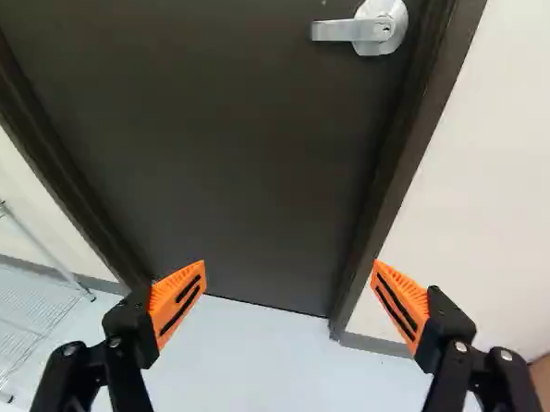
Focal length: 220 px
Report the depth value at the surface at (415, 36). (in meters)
0.342
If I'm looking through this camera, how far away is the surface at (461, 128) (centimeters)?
36.4
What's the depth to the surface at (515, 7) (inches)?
10.7
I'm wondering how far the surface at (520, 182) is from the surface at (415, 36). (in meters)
0.321
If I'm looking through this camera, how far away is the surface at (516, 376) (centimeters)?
8.1
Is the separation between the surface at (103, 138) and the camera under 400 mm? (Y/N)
N
